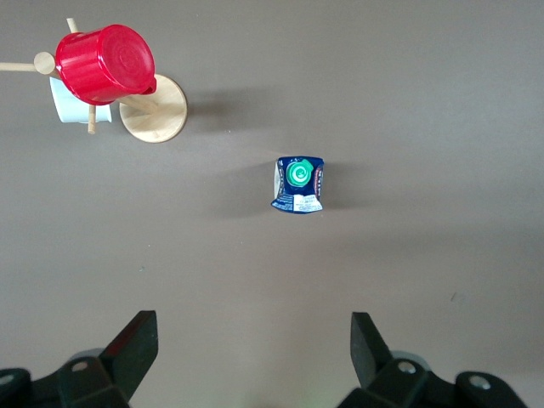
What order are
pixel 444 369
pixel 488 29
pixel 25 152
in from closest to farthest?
pixel 488 29
pixel 25 152
pixel 444 369

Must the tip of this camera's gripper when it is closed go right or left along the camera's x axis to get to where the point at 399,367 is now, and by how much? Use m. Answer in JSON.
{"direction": "right", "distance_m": 0.050}

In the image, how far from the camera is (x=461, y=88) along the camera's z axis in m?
0.597

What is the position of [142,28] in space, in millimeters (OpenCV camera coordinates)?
(-242, -327, 597)

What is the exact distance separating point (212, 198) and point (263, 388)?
1.360ft

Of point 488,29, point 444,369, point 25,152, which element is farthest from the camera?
point 444,369

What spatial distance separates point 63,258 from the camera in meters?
0.663

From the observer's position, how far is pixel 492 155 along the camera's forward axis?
0.612m

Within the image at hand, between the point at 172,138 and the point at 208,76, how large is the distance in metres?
0.133

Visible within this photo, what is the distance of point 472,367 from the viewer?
673mm

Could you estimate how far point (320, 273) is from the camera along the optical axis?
2.144ft

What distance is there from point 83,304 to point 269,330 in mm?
388

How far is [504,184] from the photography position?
61.9cm

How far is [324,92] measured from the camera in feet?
1.985

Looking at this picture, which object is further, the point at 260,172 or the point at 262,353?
the point at 262,353

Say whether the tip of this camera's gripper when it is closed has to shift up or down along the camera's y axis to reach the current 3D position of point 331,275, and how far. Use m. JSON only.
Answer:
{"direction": "down", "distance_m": 0.073}

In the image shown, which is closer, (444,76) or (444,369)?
(444,76)

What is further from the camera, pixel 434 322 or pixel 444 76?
pixel 434 322

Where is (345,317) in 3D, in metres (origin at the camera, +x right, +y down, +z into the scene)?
(0.143, 0.222, 0.665)

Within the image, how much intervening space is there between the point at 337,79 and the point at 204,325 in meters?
0.547

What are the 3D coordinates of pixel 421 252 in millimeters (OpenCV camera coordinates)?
(287, 88, 642)

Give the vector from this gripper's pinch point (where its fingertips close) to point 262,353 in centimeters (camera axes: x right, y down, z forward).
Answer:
(-1.5, 23.9, 51.6)

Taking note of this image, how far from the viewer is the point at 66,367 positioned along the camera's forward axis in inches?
4.15

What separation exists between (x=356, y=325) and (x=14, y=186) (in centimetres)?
74.9

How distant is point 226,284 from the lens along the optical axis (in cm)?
66.2

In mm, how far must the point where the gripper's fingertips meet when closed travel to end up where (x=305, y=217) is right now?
481

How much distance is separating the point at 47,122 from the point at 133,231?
10.32 inches
